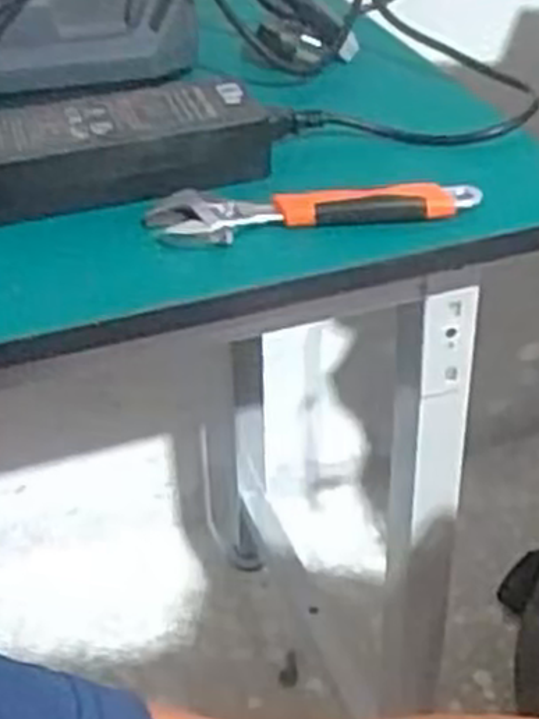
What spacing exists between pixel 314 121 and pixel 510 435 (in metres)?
0.921

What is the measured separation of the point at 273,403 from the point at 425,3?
0.541 meters

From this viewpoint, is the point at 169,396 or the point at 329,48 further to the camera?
the point at 169,396

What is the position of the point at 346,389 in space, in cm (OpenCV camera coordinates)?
(9.9, 3.8, 143.5)

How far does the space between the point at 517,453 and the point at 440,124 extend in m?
0.905

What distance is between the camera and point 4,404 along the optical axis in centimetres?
132.3

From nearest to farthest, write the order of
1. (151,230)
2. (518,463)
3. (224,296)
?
(224,296) < (151,230) < (518,463)

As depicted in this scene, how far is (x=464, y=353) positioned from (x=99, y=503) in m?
0.787

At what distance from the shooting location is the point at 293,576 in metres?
1.410

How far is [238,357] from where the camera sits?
1.220 meters

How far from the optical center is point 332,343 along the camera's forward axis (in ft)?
4.531

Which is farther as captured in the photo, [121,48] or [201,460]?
[201,460]

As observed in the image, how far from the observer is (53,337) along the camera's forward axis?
0.542m

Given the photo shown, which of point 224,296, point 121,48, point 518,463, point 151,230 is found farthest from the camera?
point 518,463

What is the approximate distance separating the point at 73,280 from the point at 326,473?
953 mm

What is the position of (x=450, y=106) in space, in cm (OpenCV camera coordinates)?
(12.3, -17.2, 73.9)

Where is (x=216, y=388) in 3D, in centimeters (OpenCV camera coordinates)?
(-6.2, 3.3, 127.2)

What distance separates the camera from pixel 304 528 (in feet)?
4.877

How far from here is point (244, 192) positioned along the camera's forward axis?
0.647 metres

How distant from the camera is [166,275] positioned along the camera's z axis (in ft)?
1.921

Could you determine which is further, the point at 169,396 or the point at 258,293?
the point at 169,396

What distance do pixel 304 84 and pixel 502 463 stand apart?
0.882 metres

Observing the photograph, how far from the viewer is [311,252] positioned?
595mm
